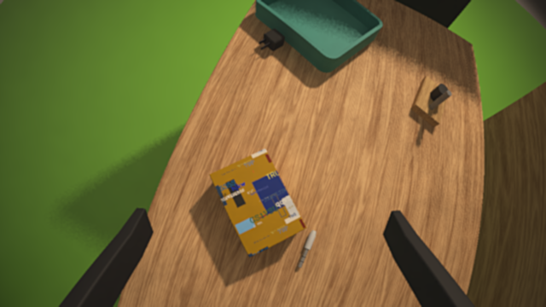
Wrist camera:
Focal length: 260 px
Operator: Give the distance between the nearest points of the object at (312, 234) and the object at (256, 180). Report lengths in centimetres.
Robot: 1.5 cm
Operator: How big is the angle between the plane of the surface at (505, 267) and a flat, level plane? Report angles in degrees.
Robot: 90 deg
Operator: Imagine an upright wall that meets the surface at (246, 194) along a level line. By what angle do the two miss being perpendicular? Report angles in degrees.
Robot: 0 deg
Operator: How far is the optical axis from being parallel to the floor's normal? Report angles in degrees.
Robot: 18 deg
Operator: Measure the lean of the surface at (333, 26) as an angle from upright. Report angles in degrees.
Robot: 90 deg
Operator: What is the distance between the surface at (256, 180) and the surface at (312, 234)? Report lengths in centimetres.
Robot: 11.6 cm
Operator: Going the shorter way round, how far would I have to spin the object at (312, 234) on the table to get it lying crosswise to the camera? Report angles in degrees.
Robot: 67 deg
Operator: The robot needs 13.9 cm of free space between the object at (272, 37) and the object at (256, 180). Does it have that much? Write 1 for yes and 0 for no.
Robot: 1
